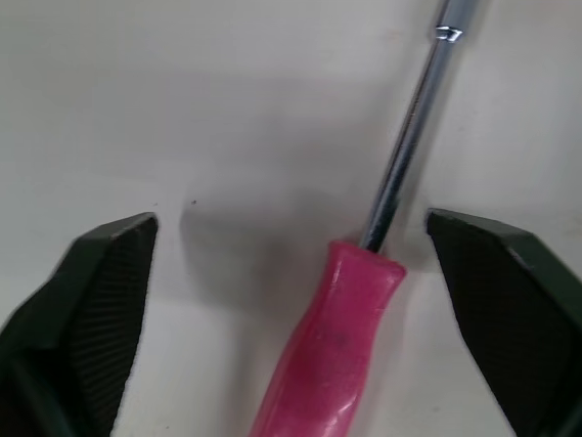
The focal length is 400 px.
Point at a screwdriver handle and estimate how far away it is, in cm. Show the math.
Location: (313, 393)
Opposite edges: (291, 336), (367, 367)
Size in pixels = sqrt((367 - 291)^2 + (367 - 336)^2) = 82 px
Actual size: about 1.9 cm
Depth = focal length * actual size / size in pixels = 400 * 1.9 / 82 = 9.3 cm
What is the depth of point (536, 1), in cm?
9.6
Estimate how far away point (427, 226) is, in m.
0.098
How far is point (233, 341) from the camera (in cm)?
10.4
